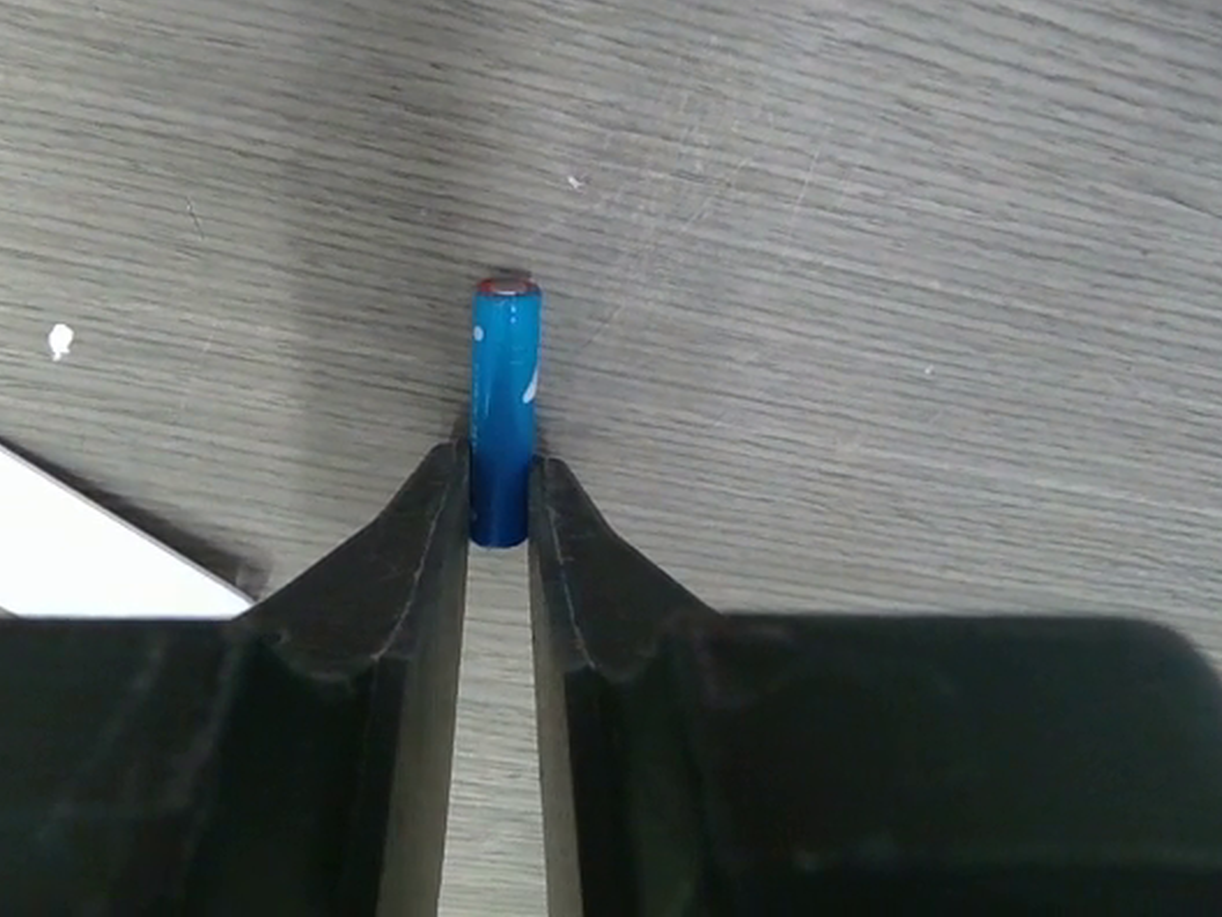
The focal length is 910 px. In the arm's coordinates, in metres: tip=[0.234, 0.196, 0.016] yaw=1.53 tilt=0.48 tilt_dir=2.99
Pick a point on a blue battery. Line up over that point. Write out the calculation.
Blue battery: pixel (505, 302)
Going straight down, the gripper lands at: (495, 470)
Offset right in the picture ≈ 0.002 m
Offset up in the picture ≈ 0.031 m
Picture right, in the arm's axes = (cos(yaw), sin(yaw)) = (cos(1.53), sin(1.53)) = (0.041, 0.999)
Picture up, in the arm's axes = (-sin(yaw), cos(yaw)) = (-0.999, 0.041)
Move = offset right × picture right + offset up × picture up = 0.002 × (0.041, 0.999) + 0.031 × (-0.999, 0.041) = (-0.031, 0.003) m
Goal = tip + move = (0.234, 0.196) + (-0.031, 0.003) = (0.203, 0.199) m
Length of the move = √((-0.031)² + 0.003²) = 0.031 m
Lined up already (within 0.02 m)? 0.031 ≥ 0.02, so no
